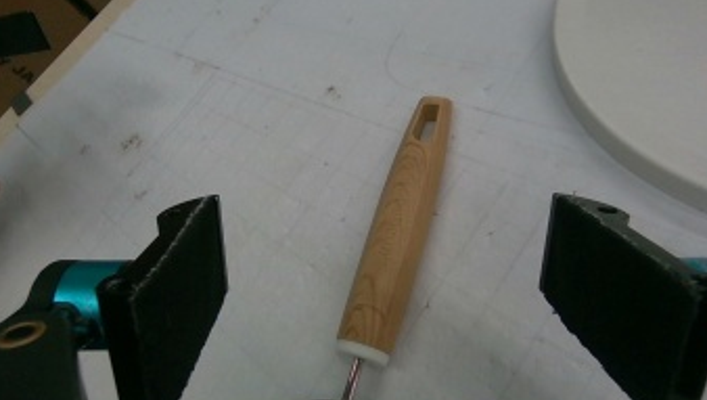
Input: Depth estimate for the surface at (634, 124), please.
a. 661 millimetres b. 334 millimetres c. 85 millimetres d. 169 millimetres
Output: d
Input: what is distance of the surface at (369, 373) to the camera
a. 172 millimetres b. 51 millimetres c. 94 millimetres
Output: a
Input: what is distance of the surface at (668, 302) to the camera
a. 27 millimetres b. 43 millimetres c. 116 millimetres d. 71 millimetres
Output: d
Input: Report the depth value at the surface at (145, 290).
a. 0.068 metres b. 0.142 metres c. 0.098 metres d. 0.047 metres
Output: a
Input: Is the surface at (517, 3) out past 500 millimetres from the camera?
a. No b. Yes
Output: a
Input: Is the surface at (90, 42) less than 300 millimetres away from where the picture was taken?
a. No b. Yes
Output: a
